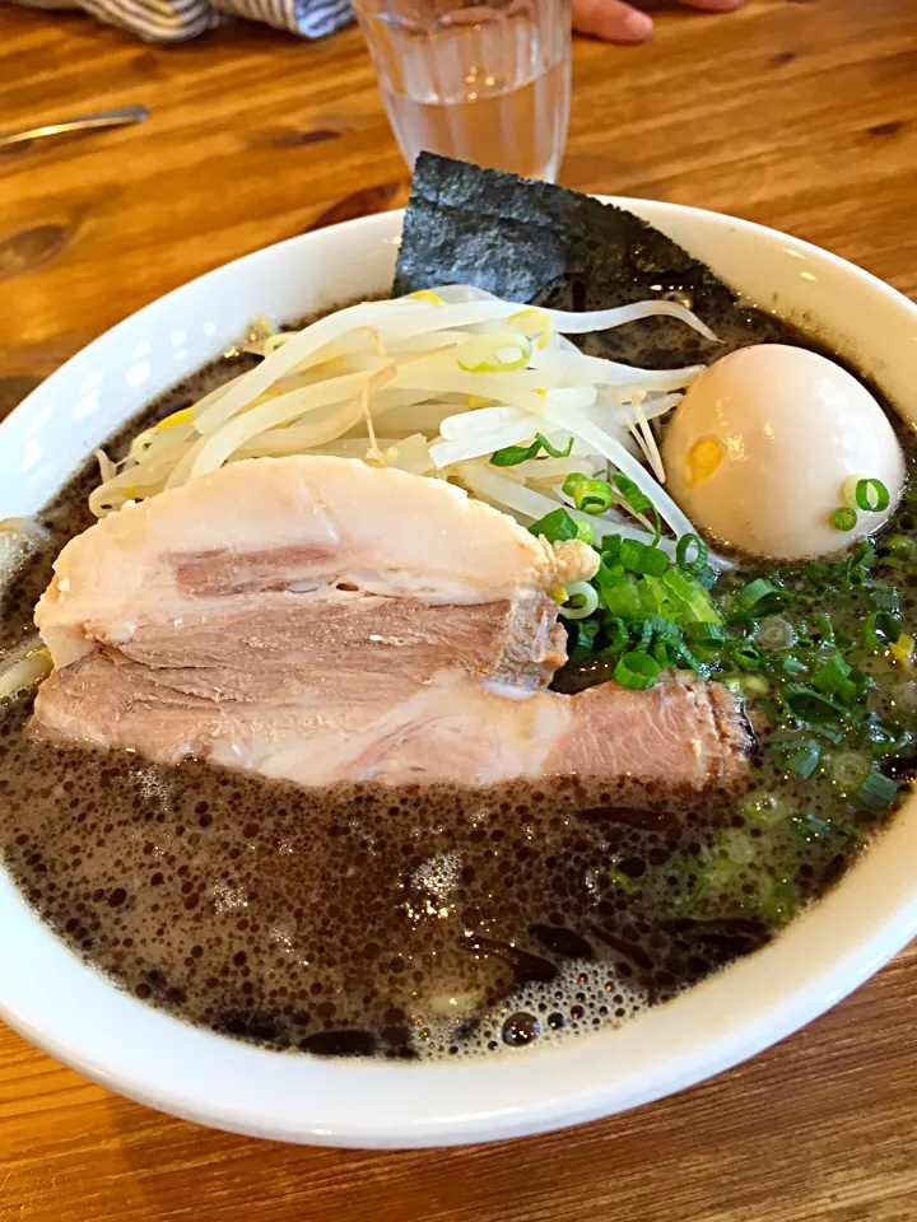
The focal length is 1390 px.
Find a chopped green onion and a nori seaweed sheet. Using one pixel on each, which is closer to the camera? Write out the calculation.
Chopped green onion: at (529, 452), depth: about 29.0 cm
Nori seaweed sheet: at (564, 260), depth: about 33.8 cm
Compare the depths: 29.0 < 33.8
Closer to the camera: chopped green onion
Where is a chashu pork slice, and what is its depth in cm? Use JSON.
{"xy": [350, 640], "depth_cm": 27.0}
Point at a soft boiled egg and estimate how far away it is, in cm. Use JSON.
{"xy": [780, 453], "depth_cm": 28.3}
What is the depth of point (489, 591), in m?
0.259
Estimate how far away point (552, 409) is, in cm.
29.6
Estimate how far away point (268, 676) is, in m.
0.274
